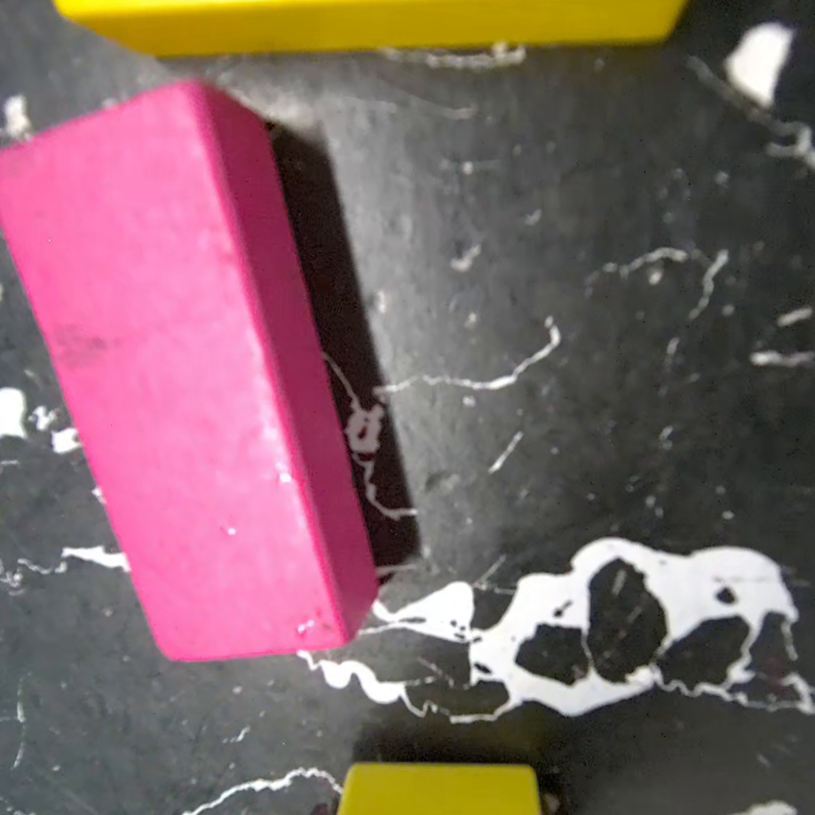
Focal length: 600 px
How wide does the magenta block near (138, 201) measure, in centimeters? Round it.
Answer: 3 centimeters.
